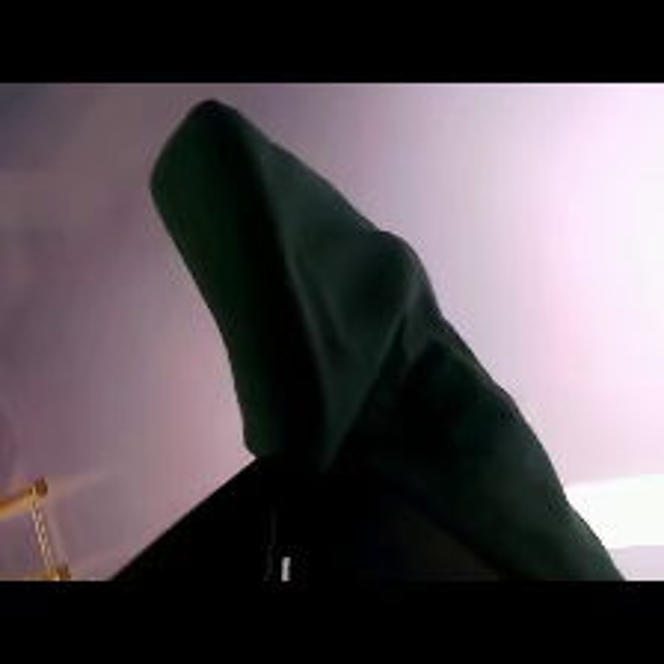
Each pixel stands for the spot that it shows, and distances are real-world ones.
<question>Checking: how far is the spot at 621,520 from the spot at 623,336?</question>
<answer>87 mm</answer>
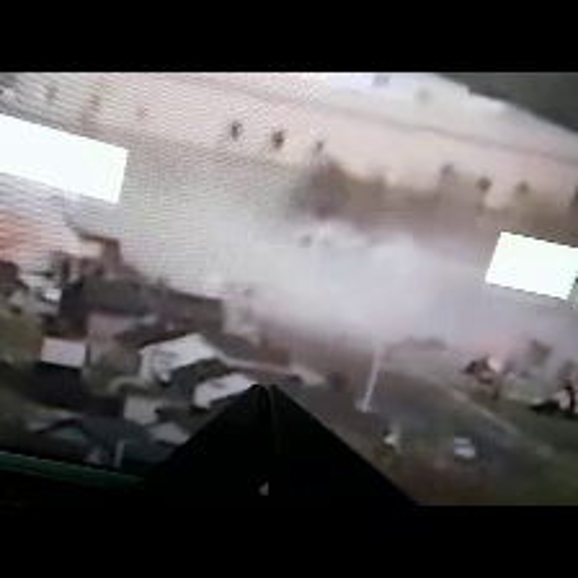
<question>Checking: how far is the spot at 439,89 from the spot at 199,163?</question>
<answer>126 mm</answer>
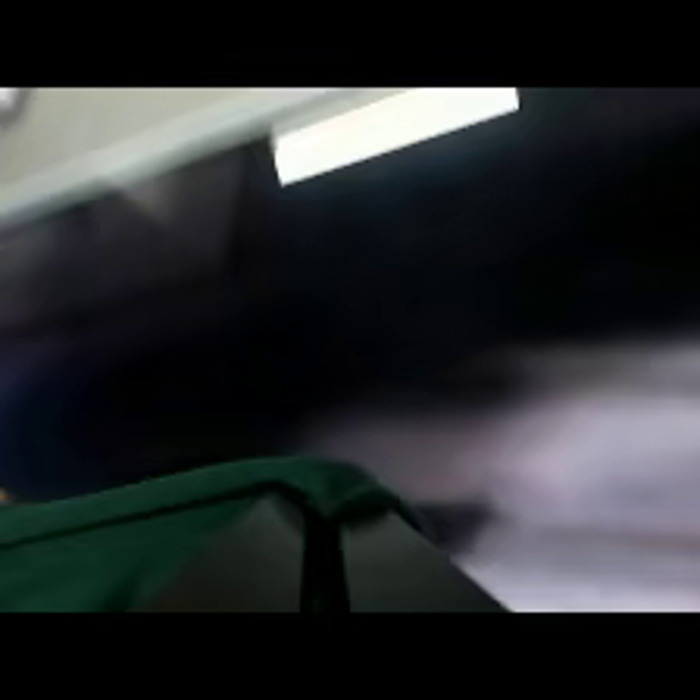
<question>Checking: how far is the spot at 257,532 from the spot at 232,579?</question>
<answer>19 mm</answer>
